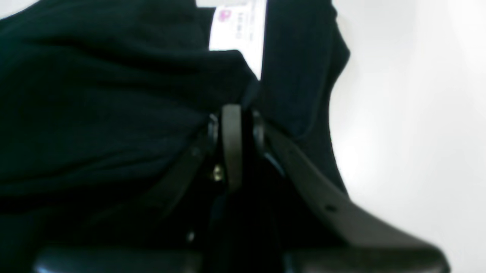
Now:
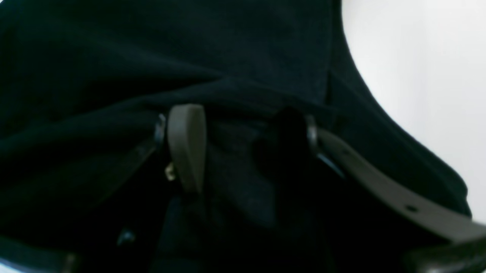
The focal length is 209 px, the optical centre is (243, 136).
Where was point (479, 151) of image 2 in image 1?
out of view
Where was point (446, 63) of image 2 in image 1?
[409, 179]
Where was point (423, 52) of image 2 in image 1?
[386, 163]
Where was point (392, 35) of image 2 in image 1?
[354, 139]
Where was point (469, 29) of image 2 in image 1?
[441, 145]
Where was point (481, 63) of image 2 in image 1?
[450, 185]
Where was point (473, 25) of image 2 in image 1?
[446, 141]
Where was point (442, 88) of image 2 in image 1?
[401, 207]
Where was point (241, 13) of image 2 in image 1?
[202, 90]
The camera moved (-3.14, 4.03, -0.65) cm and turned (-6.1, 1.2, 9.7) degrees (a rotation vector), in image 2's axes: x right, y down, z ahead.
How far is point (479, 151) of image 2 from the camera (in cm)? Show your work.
In image 1: out of view, so can't triangulate
Estimated depth ≈ 11.7 cm
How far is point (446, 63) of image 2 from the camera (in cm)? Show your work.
In image 1: (409, 179)
Lens distortion: small
With the camera's turn undone = (409, 179) rotated by (6.1, -1.2, -9.7) degrees = (403, 129)
Disparity in y = 129 − 63 = 66 px
Pixels from centre = 129 − 136 = -7 px
Depth = (focal length × move down − pixels from centre × move ahead) / disparity = (209 × 4.03 − (-7) × (-0.65)) / 66 = (842.27 − 4.55) / 66 = 837.72 / 66 = 12.7 cm
